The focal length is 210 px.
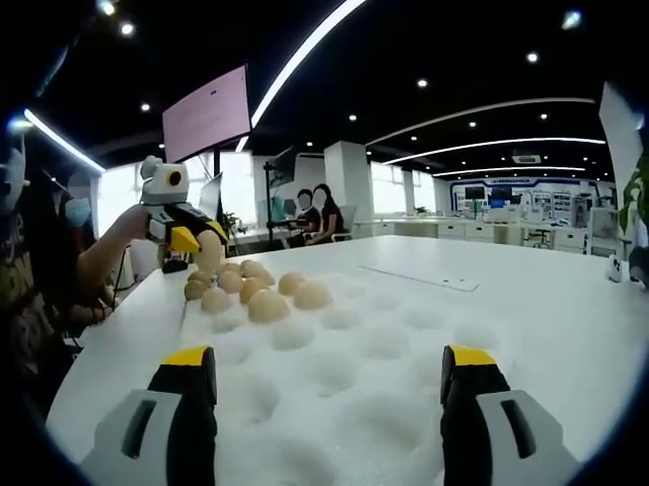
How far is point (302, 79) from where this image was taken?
2.296 metres

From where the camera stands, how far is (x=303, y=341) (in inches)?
6.28

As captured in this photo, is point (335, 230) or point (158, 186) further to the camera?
point (335, 230)

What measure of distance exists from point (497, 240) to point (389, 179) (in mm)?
4413

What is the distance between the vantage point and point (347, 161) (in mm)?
4375

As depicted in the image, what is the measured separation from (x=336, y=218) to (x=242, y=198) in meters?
3.060

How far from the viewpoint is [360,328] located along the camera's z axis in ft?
0.575

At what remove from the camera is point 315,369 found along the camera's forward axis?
4.93 inches

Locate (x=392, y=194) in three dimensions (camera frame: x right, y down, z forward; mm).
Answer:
(1933, -1658, 5959)

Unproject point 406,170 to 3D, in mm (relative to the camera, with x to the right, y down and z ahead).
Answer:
(2422, -2477, 5946)

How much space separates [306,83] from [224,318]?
3.350 meters

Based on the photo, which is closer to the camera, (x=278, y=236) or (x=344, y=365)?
(x=344, y=365)

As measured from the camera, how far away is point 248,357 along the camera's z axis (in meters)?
0.136

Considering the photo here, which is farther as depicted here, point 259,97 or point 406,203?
point 406,203

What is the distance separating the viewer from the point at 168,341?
7.32 inches

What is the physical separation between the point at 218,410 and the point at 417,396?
0.108 m

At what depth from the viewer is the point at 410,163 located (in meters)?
5.840

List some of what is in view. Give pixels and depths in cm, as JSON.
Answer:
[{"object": "egg tray", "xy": [384, 345], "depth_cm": 14.4}, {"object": "pink screen", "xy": [207, 107], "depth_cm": 72.3}]
